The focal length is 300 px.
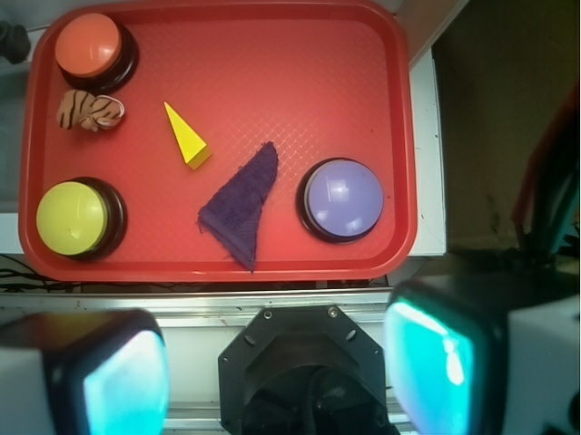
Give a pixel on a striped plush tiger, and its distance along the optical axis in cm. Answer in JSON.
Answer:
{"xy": [88, 109], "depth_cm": 27.5}

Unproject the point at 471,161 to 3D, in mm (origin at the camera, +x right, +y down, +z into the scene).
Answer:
(210, -65, 311)

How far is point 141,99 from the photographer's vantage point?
308 millimetres

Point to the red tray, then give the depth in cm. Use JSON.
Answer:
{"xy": [300, 54], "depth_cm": 31.6}

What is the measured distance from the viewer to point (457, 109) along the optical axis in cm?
31.5

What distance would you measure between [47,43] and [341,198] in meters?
0.359

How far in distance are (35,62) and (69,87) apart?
50 millimetres

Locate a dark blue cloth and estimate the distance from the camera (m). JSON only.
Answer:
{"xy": [240, 209], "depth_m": 0.293}

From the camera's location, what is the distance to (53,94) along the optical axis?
1.000 ft

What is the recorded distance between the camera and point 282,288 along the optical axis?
298mm

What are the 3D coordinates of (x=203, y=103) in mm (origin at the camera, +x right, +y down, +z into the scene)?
(-75, -123, 309)

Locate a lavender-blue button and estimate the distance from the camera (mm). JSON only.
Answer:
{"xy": [342, 198], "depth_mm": 281}

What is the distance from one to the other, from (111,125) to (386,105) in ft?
0.933

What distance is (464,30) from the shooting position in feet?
1.018

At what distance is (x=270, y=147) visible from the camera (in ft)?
0.999

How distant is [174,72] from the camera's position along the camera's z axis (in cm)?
31.1

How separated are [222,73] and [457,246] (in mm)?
311

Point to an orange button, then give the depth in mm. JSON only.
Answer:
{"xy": [88, 49], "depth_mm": 275}

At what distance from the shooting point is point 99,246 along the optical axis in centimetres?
27.8

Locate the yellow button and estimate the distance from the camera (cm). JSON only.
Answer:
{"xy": [74, 219], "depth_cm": 27.0}

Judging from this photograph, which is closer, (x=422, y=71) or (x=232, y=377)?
(x=232, y=377)
